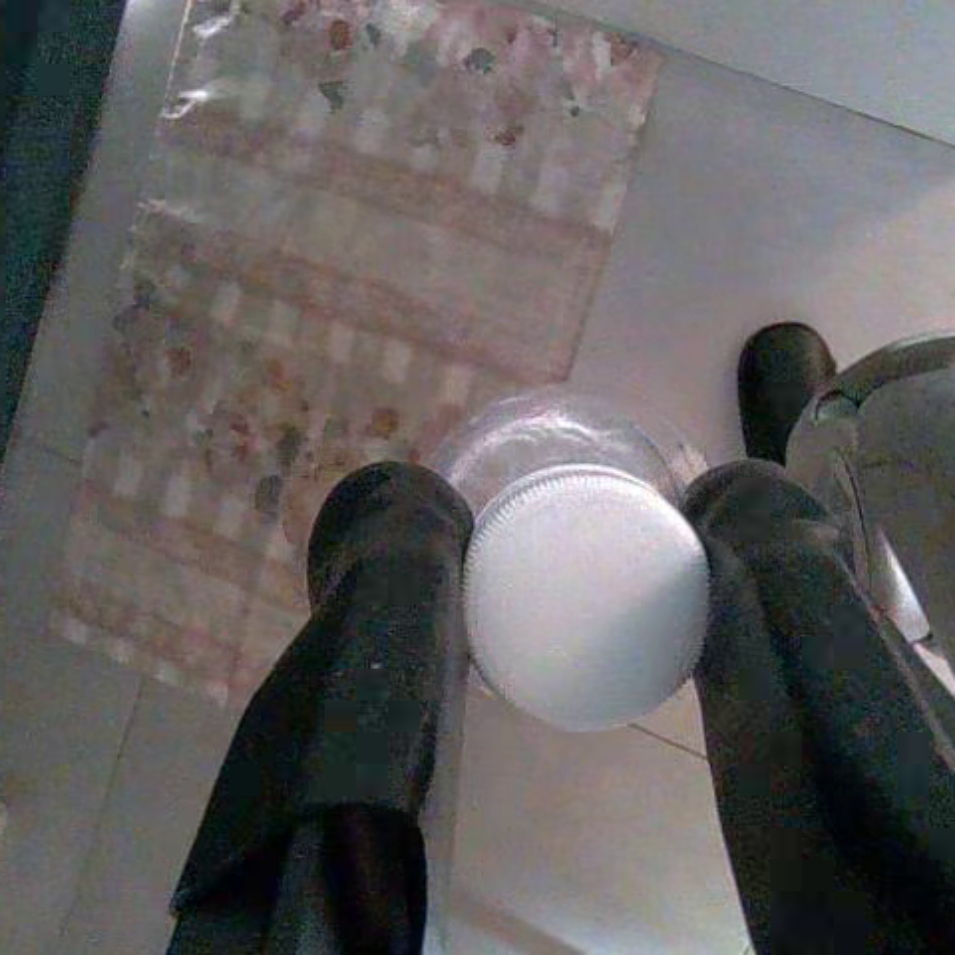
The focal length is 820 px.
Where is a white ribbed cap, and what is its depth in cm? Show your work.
Pixel: (587, 575)
Opposite edges: (585, 466), (585, 729)
Apparent size = 729 − 466 = 263 px
Actual size ≈ 3.0 cm
Depth = focal length × actual size ÷ apparent size = 820 × 3.0 ÷ 263 = 9.4 cm
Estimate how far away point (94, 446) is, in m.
0.728
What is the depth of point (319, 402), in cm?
68.3
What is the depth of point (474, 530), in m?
0.091
